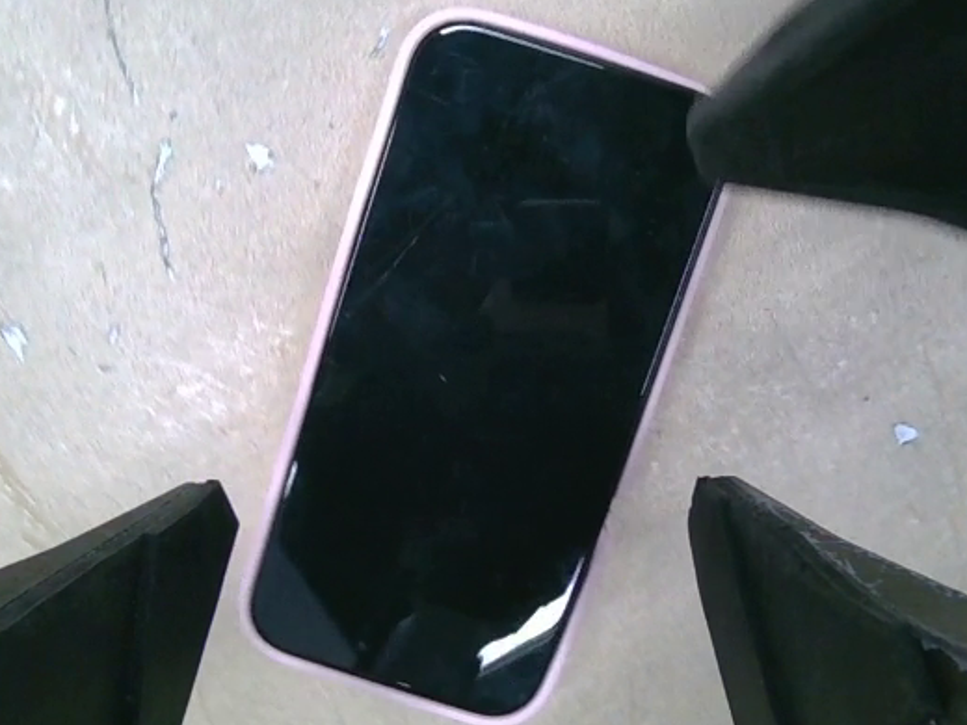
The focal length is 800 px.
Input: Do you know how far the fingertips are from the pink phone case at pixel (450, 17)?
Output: 10.3 cm
